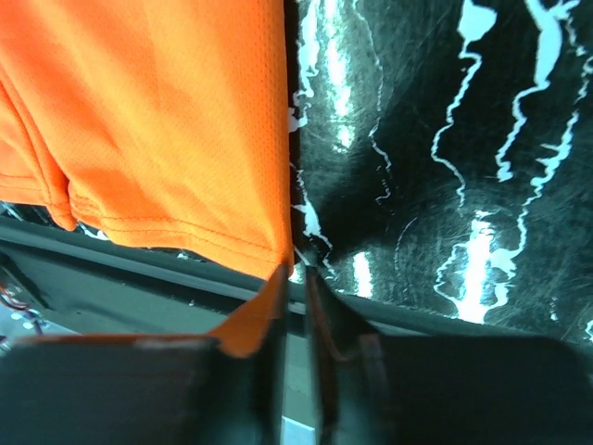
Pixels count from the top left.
For this image, is the point at (x=291, y=366) less than 11cm away from the camera? (yes/no)
No
What's the depth of the point at (x=41, y=177) in this frame?
Around 17.4cm.
What's the 3D distance the point at (x=147, y=75) to the point at (x=290, y=79)?
Straight line: 5.1cm.
I want to know how far the point at (x=290, y=79) is from the camera.
Around 10.4cm.
Tell me the depth offset from the point at (x=443, y=21) to the point at (x=490, y=314).
It's 5.0cm deeper.
Which would the camera see as farther away: the point at (x=547, y=105) or the point at (x=147, y=75)?
the point at (x=147, y=75)
